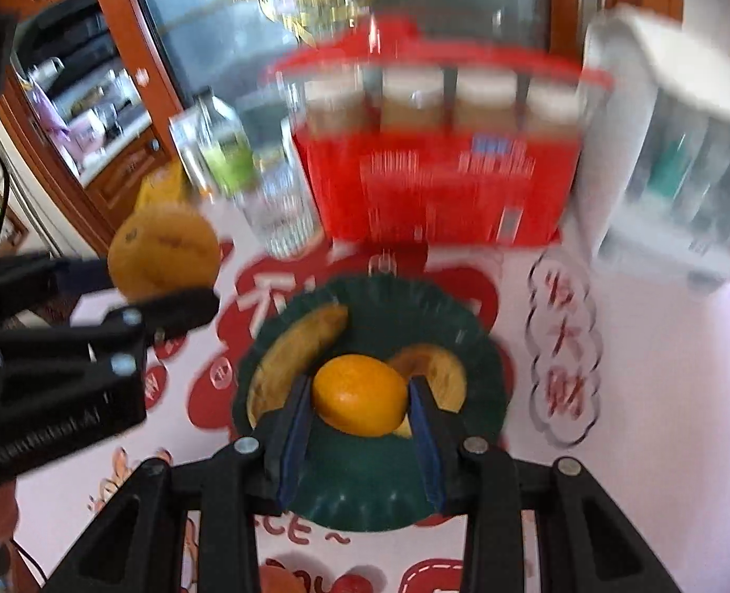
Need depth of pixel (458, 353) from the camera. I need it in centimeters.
Approximately 26.5 centimeters.
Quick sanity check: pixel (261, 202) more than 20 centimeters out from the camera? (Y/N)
Y.
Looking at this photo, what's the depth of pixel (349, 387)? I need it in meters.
Approximately 0.109 meters.
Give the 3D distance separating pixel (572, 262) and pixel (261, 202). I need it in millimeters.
Approximately 364 millimeters.
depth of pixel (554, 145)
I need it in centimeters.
Approximately 22.0 centimeters.
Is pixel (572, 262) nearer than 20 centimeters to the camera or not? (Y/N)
N.
